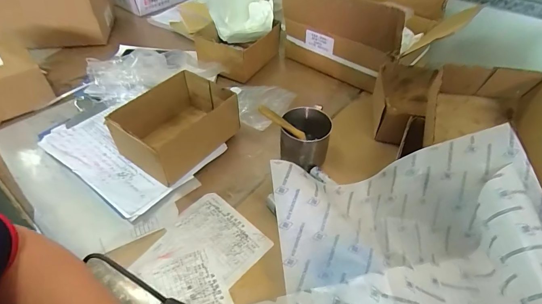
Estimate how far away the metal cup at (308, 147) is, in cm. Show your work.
Opposite edges: (308, 106), (308, 172)
True size: about 12.0 cm
Size in pixels = 172 - 106 = 66 px
Focal length: about 320 px
Depth = focal length * true size / size in pixels = 320 * 12.0 / 66 = 58.2 cm
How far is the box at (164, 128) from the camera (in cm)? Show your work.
Opposite edges: (132, 162), (226, 88)
True size: about 22.8 cm
Size in pixels = sqrt((226 - 132)^2 + (162 - 88)^2) = 120 px
Depth = focal length * true size / size in pixels = 320 * 22.8 / 120 = 60.8 cm
